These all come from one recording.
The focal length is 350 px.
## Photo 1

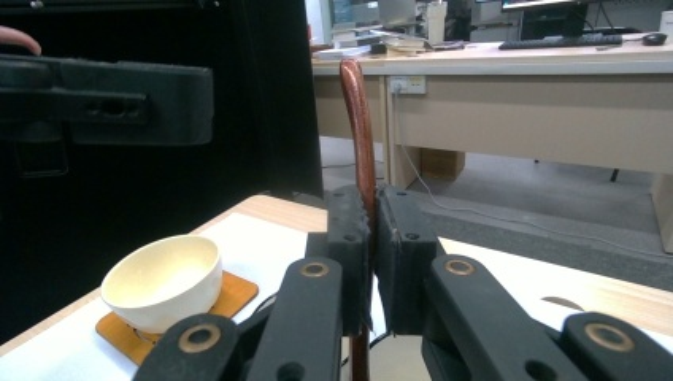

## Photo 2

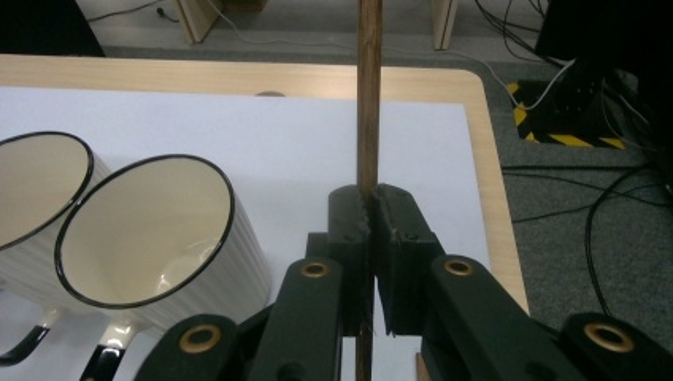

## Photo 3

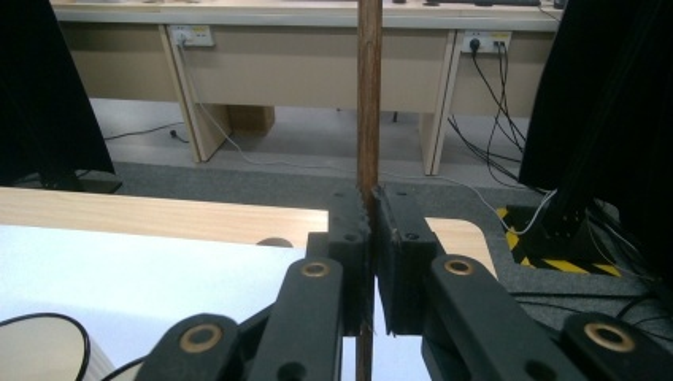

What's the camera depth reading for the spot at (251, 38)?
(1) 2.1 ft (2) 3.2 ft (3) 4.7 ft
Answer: (3) 4.7 ft
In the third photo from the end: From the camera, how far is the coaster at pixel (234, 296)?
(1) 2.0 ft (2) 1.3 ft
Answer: (2) 1.3 ft
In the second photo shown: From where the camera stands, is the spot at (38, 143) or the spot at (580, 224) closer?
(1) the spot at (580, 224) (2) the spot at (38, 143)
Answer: (2) the spot at (38, 143)
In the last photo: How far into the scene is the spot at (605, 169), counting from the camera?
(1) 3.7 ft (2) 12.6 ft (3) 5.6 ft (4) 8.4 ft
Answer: (1) 3.7 ft
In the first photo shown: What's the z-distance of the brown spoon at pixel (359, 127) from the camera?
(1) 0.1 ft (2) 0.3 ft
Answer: (2) 0.3 ft
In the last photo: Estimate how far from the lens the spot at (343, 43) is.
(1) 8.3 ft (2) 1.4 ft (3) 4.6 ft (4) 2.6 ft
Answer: (3) 4.6 ft
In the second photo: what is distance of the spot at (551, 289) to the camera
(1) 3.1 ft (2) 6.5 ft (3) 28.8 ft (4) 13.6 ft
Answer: (1) 3.1 ft
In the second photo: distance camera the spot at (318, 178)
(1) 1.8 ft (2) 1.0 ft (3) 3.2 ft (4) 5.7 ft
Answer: (2) 1.0 ft
